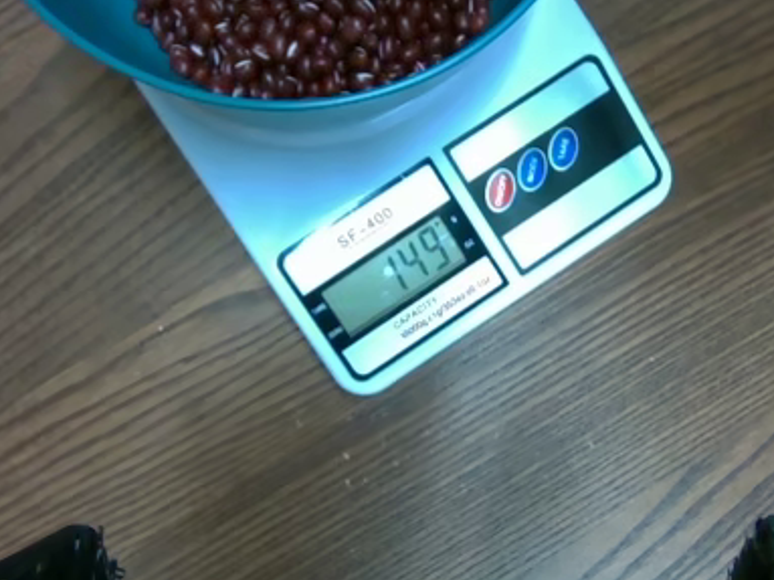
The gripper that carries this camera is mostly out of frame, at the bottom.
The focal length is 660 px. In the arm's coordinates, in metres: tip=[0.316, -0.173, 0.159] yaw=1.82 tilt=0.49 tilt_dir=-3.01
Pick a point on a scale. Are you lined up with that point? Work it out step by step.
Scale: at (413, 213)
Spot straight below the gripper: (402, 429)
Gap right in the picture ≈ 0.003 m
Gap up in the picture ≈ 0.082 m
Picture right, in the arm's axes = (cos(yaw), sin(yaw)) = (cos(1.82), sin(1.82)) = (-0.247, 0.969)
Picture up, in the arm's axes = (-sin(yaw), cos(yaw)) = (-0.969, -0.247)
Move = gap right × picture right + gap up × picture up = 0.003 × (-0.247, 0.969) + 0.082 × (-0.969, -0.247) = (-0.080, -0.017) m
New position = tip + move = (0.316, -0.173) + (-0.080, -0.017) = (0.236, -0.190) m
Distance to move = √((-0.080)² + (-0.017)²) = 0.082 m
Lined up (within 0.02 m)? 0.082 ≥ 0.02, so no
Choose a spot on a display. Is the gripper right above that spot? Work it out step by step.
Display: at (413, 263)
Spot straight below the gripper: (402, 429)
Gap right in the picture ≈ 0.003 m
Gap up in the picture ≈ 0.064 m
Picture right, in the arm's axes = (cos(yaw), sin(yaw)) = (cos(1.82), sin(1.82)) = (-0.247, 0.969)
Picture up, in the arm's axes = (-sin(yaw), cos(yaw)) = (-0.969, -0.247)
Move = gap right × picture right + gap up × picture up = 0.003 × (-0.247, 0.969) + 0.064 × (-0.969, -0.247) = (-0.063, -0.013) m
New position = tip + move = (0.316, -0.173) + (-0.063, -0.013) = (0.253, -0.186) m
Distance to move = √((-0.063)² + (-0.013)²) = 0.064 m
Lined up (within 0.02 m)? 0.064 ≥ 0.02, so no
